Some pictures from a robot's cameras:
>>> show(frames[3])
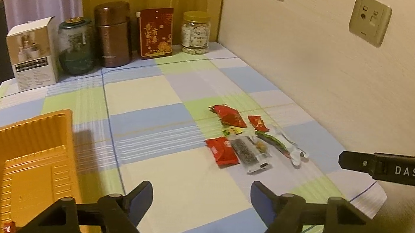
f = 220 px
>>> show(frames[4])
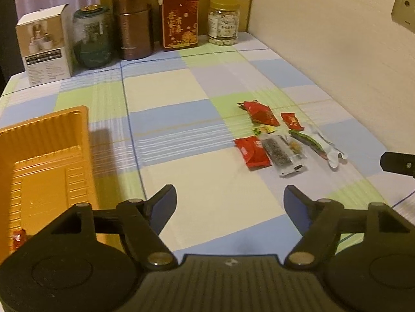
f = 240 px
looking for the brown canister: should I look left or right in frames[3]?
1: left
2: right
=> 1
